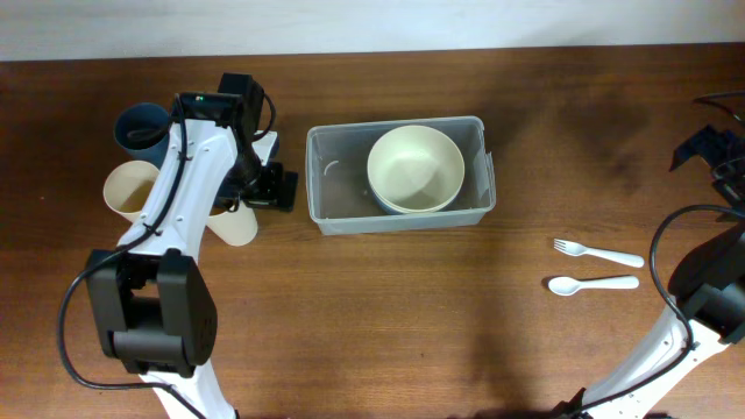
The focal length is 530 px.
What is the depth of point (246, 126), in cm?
62.4
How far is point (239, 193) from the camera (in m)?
0.745
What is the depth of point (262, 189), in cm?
76.1
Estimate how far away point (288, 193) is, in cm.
78.0
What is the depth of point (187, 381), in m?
0.533
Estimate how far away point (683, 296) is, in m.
0.573
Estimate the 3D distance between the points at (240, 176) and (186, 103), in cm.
13.3
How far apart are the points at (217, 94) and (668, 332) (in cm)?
57.7
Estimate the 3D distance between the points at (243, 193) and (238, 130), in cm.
15.0
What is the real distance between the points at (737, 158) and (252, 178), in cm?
65.3
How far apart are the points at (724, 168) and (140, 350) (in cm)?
76.6
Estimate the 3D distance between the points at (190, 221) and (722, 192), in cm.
71.1
